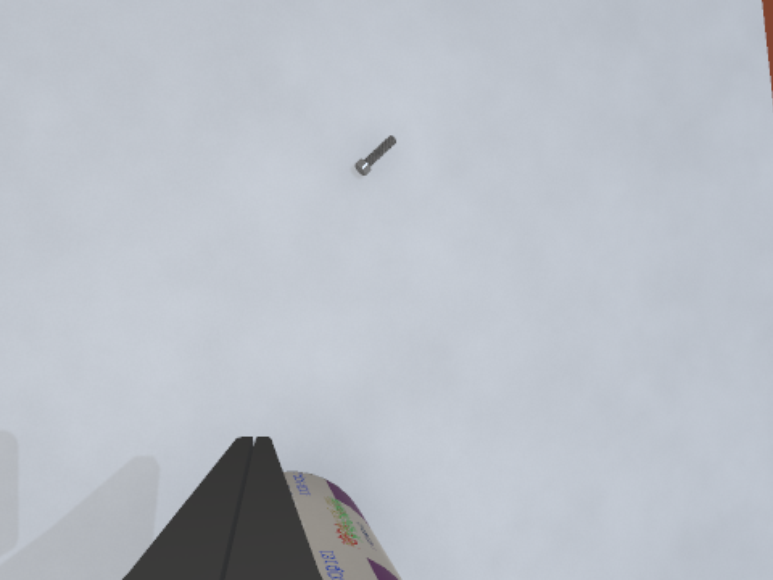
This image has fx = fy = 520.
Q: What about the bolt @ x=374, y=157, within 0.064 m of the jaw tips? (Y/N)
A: N
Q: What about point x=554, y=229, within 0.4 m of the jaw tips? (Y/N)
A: Y
